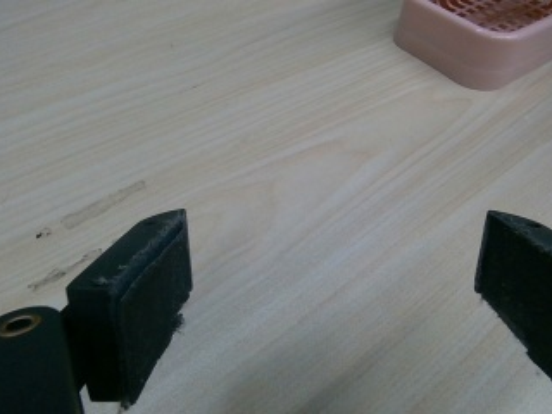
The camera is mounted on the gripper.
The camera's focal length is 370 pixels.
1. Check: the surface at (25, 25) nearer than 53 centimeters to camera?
yes
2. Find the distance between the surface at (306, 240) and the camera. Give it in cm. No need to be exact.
I'd estimate 16 centimeters.
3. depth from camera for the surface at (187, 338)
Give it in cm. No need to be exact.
The camera is 14 centimeters from the surface at (187, 338).
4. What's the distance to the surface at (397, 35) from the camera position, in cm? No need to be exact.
Roughly 25 centimeters.
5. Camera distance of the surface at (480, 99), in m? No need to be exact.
About 0.22 meters.
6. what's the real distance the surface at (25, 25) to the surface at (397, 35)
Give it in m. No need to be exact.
Somewhere around 0.27 meters.
